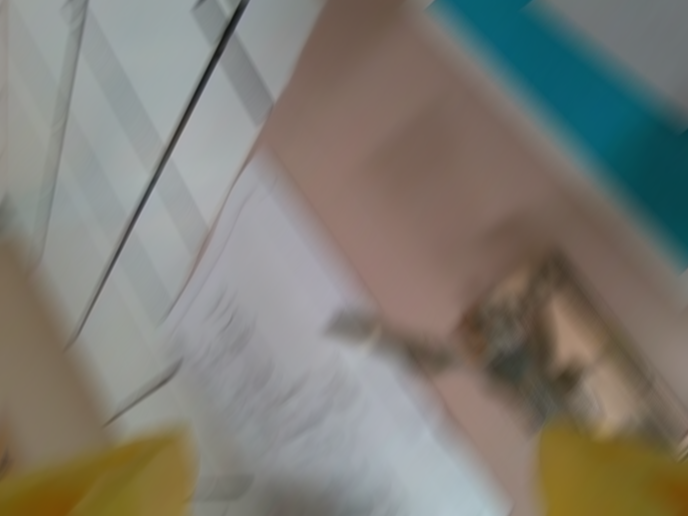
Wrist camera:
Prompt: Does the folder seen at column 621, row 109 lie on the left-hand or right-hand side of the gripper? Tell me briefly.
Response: Going by the photo, right.

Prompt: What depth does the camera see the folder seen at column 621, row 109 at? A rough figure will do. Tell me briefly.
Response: 108 mm from the camera.

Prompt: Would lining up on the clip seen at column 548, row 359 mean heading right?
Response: Yep.

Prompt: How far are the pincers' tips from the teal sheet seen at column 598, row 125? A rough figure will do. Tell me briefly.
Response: Approximately 91 mm.

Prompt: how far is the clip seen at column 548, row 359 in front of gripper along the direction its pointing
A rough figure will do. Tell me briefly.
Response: About 48 mm along the axis.

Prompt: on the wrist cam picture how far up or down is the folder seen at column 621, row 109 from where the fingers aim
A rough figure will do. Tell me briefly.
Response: Go 57 mm up.

